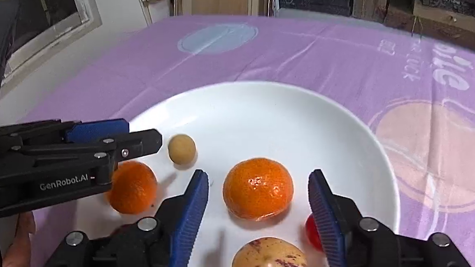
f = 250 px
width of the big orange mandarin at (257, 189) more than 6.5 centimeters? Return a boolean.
false
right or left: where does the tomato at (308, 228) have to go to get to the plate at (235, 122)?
left
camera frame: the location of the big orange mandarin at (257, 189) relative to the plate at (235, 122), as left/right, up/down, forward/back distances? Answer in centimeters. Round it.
right: 2 centimeters, down: 4 centimeters and back: 11 centimeters
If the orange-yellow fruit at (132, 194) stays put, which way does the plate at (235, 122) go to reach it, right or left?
left
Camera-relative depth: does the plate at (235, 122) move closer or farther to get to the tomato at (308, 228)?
closer
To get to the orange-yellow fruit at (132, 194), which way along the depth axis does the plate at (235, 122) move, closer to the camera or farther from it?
closer
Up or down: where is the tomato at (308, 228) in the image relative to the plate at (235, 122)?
down
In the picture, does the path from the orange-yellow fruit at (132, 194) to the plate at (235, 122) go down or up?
up
